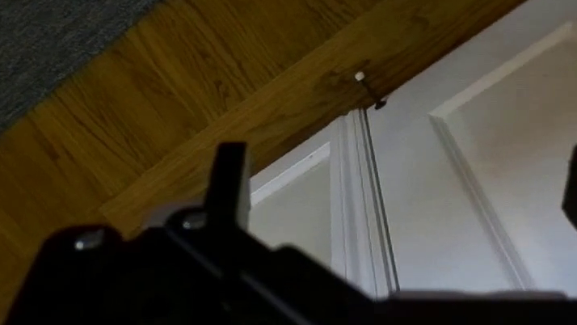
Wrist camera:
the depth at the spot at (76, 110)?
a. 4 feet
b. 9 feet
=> a.
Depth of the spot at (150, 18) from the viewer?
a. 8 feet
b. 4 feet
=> b.
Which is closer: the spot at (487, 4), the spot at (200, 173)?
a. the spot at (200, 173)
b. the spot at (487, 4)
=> b.
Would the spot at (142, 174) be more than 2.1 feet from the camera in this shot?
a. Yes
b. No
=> a.
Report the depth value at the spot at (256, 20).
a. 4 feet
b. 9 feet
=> a.
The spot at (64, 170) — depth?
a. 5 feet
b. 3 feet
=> a.
